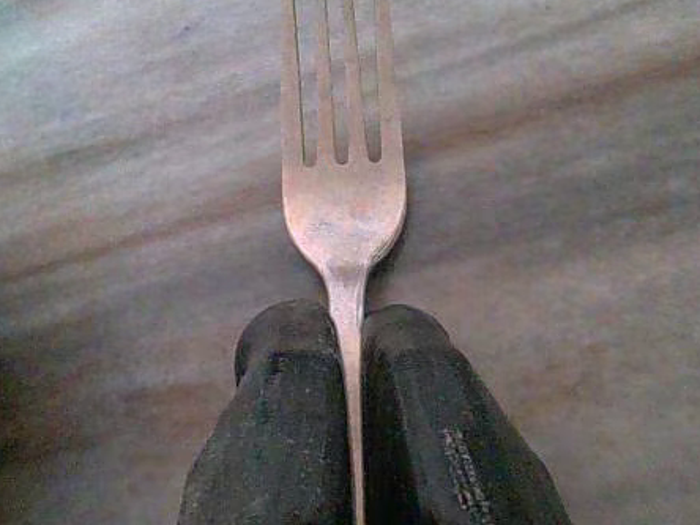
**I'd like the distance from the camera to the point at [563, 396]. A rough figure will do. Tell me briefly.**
The depth is 8 cm.

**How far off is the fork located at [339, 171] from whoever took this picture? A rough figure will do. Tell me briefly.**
About 12 cm.

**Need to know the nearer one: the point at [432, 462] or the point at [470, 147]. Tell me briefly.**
The point at [432, 462] is the nearer one.

